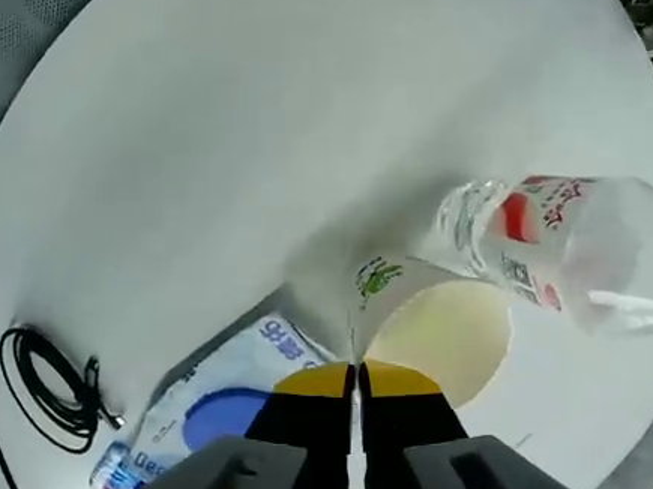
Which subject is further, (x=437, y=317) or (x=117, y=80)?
(x=117, y=80)

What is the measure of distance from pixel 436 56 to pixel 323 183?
11.2 centimetres

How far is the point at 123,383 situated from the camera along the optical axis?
187 millimetres

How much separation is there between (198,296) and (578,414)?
1.452ft

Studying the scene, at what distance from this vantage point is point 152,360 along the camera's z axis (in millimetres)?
186

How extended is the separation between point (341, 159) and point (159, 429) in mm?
236

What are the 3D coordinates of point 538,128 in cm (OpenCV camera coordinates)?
(15.6, -8.4, 18.4)

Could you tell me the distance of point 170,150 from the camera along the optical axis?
163mm

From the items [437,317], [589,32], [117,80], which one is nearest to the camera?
[437,317]

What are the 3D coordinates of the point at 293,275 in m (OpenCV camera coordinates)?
(-0.019, 0.018, 0.185)

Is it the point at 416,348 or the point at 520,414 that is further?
the point at 520,414

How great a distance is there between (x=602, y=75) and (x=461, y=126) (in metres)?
0.196

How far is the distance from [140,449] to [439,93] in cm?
34.6

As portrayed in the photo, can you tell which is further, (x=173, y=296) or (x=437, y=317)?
(x=173, y=296)

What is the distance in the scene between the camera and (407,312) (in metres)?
0.109

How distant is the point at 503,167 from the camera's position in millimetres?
187

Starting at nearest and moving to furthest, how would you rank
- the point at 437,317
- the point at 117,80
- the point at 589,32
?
the point at 437,317 < the point at 117,80 < the point at 589,32

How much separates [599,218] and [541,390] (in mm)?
256

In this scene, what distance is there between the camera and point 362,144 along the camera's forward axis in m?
0.175

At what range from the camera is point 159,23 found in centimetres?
14.4

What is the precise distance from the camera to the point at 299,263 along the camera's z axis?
0.184m

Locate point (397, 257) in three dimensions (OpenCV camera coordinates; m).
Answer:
(0.037, 0.007, 0.163)

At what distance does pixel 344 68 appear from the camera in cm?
16.5
